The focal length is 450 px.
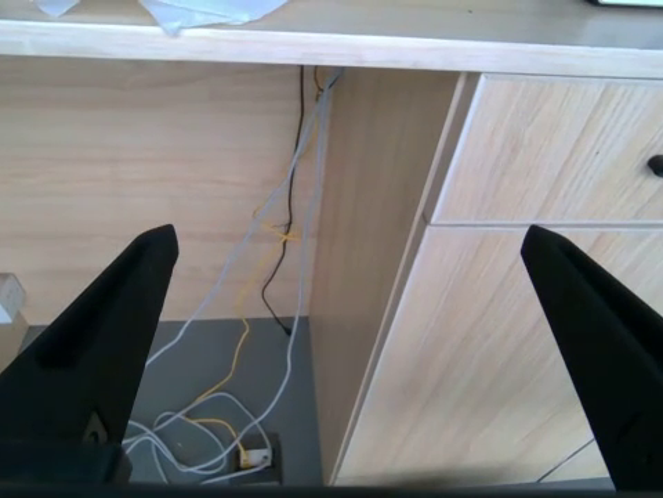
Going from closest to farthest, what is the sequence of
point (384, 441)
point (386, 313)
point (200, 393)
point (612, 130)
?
1. point (612, 130)
2. point (386, 313)
3. point (384, 441)
4. point (200, 393)

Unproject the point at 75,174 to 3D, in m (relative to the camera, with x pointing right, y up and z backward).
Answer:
(-0.480, 0.136, -0.843)

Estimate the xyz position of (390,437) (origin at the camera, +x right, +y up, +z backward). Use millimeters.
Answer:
(84, -280, -673)

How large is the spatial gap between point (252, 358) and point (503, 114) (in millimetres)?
933

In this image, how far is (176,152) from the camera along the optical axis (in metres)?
0.83

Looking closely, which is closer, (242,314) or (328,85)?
(328,85)

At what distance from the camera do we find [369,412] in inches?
24.13

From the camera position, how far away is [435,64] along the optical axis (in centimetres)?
29.8

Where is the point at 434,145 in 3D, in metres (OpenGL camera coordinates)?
(0.078, 0.078, -0.358)

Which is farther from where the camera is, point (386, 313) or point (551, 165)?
point (386, 313)

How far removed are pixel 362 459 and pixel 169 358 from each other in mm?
590

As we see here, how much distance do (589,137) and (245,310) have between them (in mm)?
948

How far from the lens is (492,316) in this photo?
485 mm

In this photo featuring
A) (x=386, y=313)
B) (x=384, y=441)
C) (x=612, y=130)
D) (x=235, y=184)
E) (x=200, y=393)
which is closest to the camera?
(x=612, y=130)

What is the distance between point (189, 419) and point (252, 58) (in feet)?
3.13

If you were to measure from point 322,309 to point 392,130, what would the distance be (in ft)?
1.77

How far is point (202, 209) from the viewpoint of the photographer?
924 mm

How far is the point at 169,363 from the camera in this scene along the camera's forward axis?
1.10 meters

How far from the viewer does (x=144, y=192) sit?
2.902 ft

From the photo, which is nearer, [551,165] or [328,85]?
[551,165]

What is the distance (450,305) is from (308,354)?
2.432ft

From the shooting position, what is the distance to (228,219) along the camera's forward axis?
3.110ft

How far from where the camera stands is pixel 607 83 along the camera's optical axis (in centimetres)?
32.5
